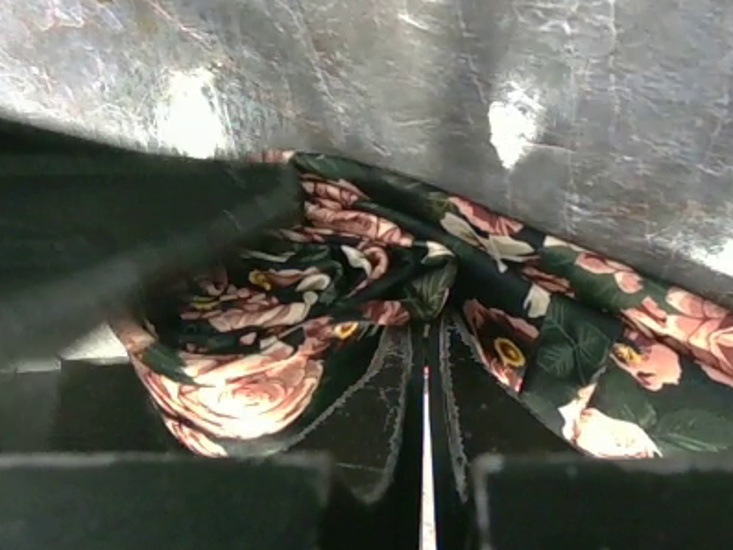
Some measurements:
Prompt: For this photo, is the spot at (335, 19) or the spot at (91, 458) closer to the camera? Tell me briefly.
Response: the spot at (91, 458)

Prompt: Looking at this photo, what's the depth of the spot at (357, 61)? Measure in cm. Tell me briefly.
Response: Roughly 12 centimetres.

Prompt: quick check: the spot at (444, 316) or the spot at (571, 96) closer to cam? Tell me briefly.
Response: It looks like the spot at (571, 96) is nearer.

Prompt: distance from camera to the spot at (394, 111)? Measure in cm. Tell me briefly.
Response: Estimated at 12 centimetres.

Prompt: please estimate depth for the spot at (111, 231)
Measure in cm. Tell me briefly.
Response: It's about 12 centimetres away.

